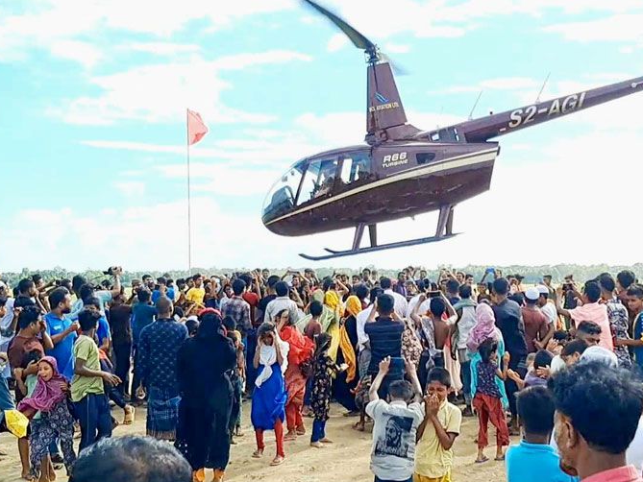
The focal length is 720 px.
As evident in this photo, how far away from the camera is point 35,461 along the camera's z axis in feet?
23.6

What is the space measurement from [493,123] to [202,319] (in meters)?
10.5

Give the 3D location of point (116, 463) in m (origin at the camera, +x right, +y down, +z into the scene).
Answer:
(-0.48, 0.53, 1.78)

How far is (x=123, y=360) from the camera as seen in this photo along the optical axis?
11.0 metres

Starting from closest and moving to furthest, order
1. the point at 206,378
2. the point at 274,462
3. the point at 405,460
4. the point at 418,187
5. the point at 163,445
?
1. the point at 163,445
2. the point at 405,460
3. the point at 206,378
4. the point at 274,462
5. the point at 418,187

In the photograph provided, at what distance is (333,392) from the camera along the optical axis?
35.1ft

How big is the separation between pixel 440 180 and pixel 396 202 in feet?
3.46

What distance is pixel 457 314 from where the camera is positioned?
9110mm

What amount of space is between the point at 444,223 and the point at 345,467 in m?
9.28

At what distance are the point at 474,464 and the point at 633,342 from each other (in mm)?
2122

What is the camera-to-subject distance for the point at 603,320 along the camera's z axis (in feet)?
21.6

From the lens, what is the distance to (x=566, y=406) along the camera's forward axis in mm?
2061

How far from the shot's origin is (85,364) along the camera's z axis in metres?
7.09

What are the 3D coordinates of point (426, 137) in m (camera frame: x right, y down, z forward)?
(2.25, -2.21, 15.23)

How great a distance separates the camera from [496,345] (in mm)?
7695

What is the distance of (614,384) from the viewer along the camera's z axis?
2.01m

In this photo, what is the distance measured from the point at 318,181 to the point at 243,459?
7.91 m

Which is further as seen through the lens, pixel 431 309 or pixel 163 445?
pixel 431 309

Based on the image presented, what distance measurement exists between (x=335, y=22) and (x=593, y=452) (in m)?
14.7

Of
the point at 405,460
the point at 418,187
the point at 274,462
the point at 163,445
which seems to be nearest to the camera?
the point at 163,445

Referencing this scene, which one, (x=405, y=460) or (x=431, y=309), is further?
(x=431, y=309)

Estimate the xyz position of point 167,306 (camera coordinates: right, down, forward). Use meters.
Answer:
(-1.51, 0.65, 7.35)

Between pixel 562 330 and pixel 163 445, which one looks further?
pixel 562 330
